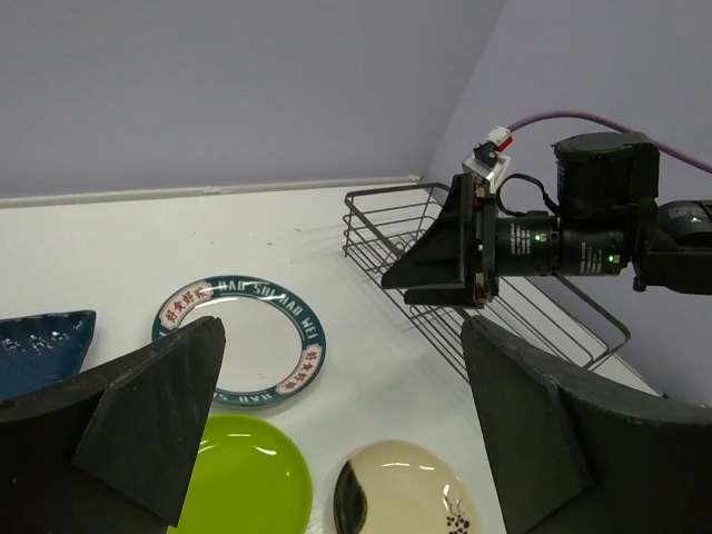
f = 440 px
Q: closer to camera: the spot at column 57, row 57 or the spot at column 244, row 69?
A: the spot at column 57, row 57
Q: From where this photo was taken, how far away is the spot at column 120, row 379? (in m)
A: 0.089 meters
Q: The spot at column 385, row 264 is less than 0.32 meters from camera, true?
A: no
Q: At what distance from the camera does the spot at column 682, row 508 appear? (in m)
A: 0.055 meters
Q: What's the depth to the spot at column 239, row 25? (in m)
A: 0.615 meters
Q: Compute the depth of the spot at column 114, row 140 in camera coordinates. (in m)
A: 0.628 meters
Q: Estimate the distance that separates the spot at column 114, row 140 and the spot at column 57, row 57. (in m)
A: 0.126 meters
